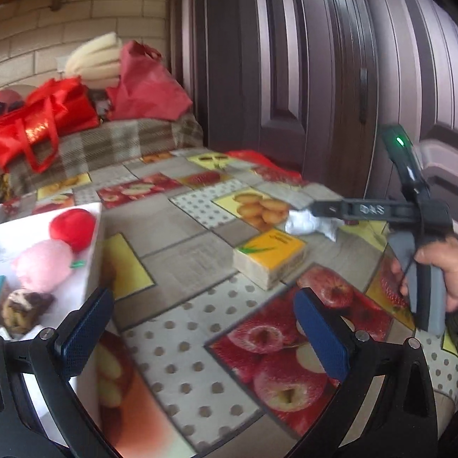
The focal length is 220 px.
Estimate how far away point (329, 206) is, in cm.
19.7
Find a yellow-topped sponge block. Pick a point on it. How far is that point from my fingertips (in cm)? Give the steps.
Where the fingertips would meet: pixel (203, 287), depth ≈ 13.1 cm
Yellow-topped sponge block: pixel (272, 257), depth ≈ 20.2 cm
Ahead = object depth - fingertip depth = 20.2 - 13.1 = 7.1 cm
Right of the fingertips ≈ 6.7 cm
Down from the fingertips ≈ -0.9 cm
Straight-line distance = sqrt(ahead^2 + right^2 + down^2) = sqrt(7.1^2 + 6.7^2 + (-0.9)^2) = 9.8 cm
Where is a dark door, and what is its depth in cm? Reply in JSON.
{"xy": [312, 88], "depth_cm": 53.2}
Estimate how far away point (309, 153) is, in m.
0.65
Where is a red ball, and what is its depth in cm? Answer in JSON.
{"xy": [74, 227], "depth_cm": 22.9}
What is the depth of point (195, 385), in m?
0.12
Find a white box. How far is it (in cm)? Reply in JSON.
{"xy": [96, 247], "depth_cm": 20.9}
